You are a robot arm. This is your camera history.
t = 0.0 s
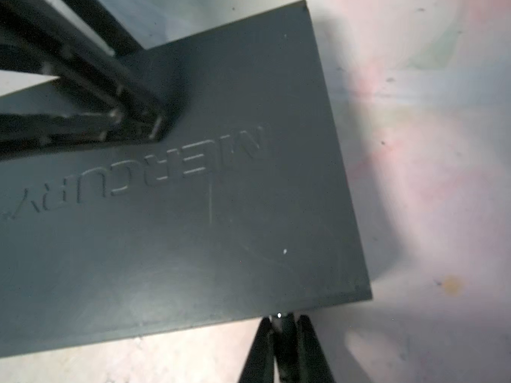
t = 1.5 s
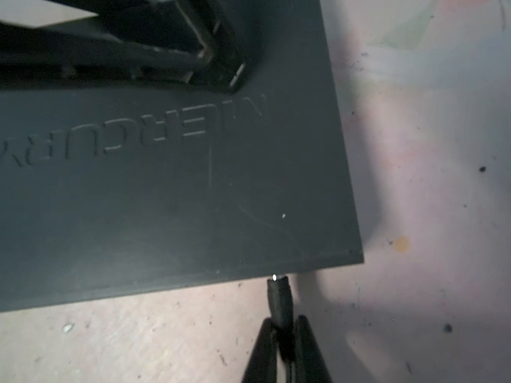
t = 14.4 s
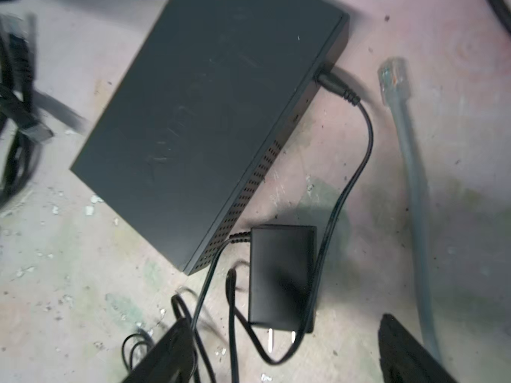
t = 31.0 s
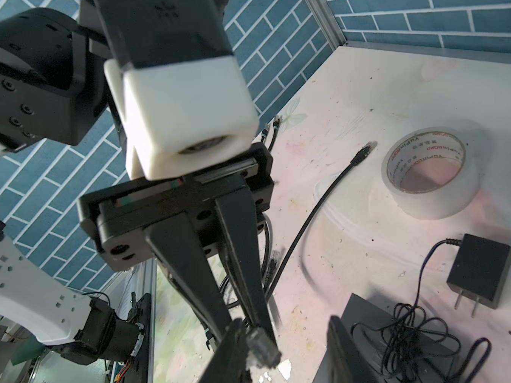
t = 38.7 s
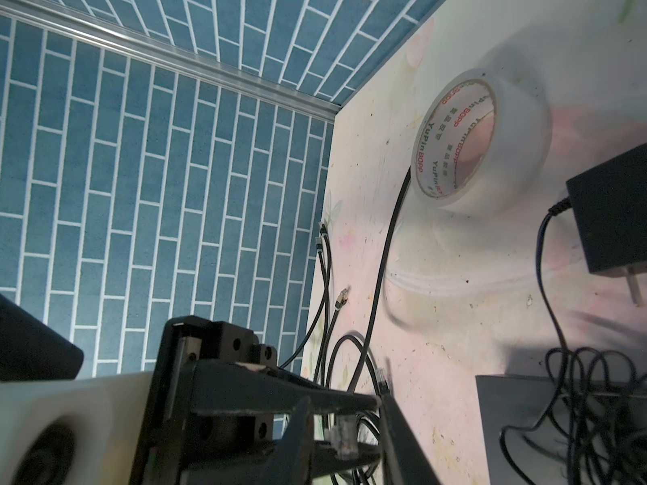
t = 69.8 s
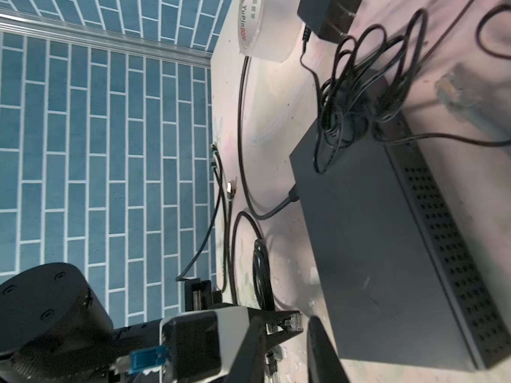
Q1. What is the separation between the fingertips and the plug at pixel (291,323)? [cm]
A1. Around 14.0 centimeters to the plug at pixel (291,323).

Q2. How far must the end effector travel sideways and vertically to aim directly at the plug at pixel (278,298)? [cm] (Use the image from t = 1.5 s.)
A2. Slide 0.0 centimeters to the left and 1.3 centimeters up.

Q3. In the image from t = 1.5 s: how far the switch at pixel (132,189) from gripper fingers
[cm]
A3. 7.2 centimeters from the fingertips.

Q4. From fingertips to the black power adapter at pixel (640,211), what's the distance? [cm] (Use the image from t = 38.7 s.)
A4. It measures 15.0 centimeters.

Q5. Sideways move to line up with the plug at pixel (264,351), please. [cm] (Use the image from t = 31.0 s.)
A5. Close to 0.6 centimeters to the left.

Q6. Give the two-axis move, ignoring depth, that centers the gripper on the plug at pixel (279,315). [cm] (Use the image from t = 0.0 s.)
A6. It needs 0.0 centimeters to the right and 1.3 centimeters up.

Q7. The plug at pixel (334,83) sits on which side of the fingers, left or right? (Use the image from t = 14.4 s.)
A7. Right, judging by the image.

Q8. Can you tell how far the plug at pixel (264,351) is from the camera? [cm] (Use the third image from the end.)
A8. Looks like 10.0 centimeters.

